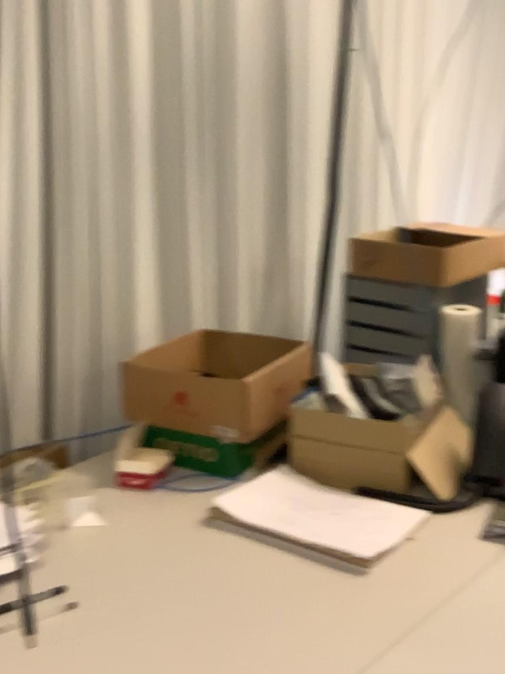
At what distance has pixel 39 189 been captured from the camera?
77.7 inches

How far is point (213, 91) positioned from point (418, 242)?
63 cm

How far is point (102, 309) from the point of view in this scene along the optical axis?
217 cm

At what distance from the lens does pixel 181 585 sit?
146 cm

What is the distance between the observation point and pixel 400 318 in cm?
238

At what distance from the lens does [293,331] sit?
2.76 m

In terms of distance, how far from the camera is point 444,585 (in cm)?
146

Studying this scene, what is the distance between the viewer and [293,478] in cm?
181

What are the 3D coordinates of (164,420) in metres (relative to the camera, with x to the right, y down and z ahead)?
(-0.17, 0.16, 1.87)

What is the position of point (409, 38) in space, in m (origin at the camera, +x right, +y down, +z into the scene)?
(0.53, -1.01, 3.17)

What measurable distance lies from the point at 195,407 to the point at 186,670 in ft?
2.11

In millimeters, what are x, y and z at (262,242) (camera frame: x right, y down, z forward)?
(26, -252, 2554)

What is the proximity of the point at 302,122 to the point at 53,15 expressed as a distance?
0.91 meters

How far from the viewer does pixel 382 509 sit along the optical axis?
66.3 inches

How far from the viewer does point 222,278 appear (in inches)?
97.9
